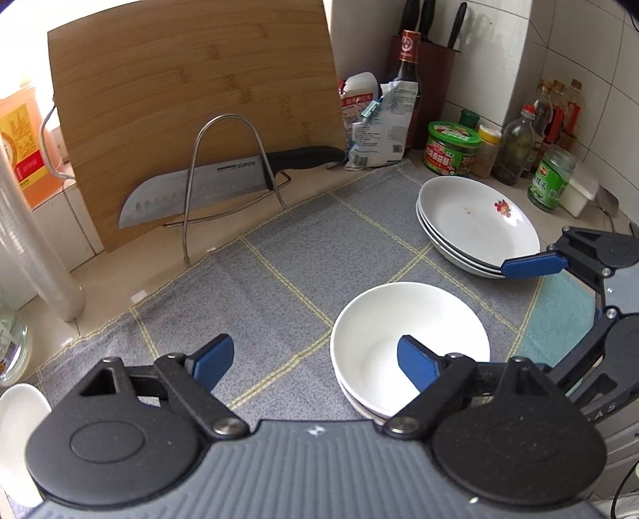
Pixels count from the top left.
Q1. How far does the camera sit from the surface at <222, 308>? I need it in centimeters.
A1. I'd say 28.3 cm.

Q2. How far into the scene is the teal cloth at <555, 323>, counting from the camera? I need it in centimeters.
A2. The camera is 28.5 cm from the teal cloth at <555, 323>.

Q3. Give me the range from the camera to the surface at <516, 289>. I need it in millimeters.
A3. Somewhere near 320 mm.

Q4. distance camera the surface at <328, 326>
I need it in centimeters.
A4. Maybe 27.8 cm.

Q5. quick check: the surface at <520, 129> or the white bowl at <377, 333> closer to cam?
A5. The nearer one is the white bowl at <377, 333>.

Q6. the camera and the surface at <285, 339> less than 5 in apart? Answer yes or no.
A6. No

